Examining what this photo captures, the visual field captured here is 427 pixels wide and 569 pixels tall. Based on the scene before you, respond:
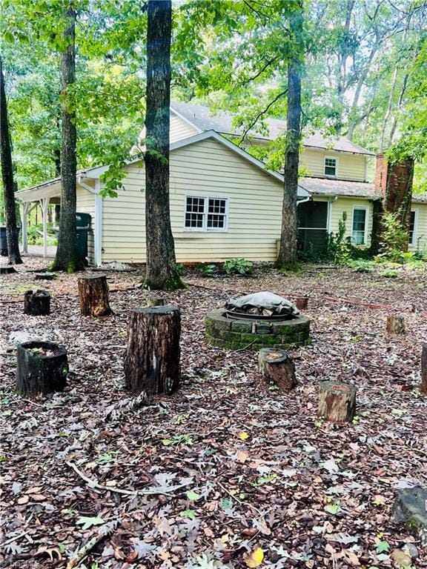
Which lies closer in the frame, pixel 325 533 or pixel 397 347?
pixel 325 533

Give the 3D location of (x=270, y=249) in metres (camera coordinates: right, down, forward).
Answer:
(2.14, -1.33, 16.14)

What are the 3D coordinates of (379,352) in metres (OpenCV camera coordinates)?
(2.03, 0.83, 5.22)

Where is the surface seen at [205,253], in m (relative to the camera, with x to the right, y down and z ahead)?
(-0.26, -1.04, 14.44)

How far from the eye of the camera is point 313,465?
2717 mm

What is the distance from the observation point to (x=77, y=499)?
7.64 feet

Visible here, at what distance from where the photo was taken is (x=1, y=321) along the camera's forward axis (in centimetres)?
607

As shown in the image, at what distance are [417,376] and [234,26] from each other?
8.62m

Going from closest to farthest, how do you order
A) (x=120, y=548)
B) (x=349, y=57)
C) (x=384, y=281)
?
(x=120, y=548)
(x=384, y=281)
(x=349, y=57)

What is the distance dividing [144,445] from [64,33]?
10.3 m

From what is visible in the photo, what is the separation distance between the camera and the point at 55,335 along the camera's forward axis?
5.44 meters

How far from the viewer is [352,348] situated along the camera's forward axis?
534 centimetres

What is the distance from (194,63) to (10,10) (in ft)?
17.3

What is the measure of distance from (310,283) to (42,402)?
8.83 metres

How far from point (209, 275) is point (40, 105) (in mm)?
13173

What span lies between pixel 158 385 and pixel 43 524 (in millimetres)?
1651

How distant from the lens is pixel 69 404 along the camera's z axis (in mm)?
3508

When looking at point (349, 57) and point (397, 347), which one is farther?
point (349, 57)

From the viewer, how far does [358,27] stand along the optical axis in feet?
93.1

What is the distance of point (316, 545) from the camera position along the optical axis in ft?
6.66

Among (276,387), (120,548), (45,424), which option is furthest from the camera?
(276,387)

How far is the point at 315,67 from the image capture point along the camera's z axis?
2475 cm

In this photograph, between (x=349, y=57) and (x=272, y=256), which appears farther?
(x=349, y=57)
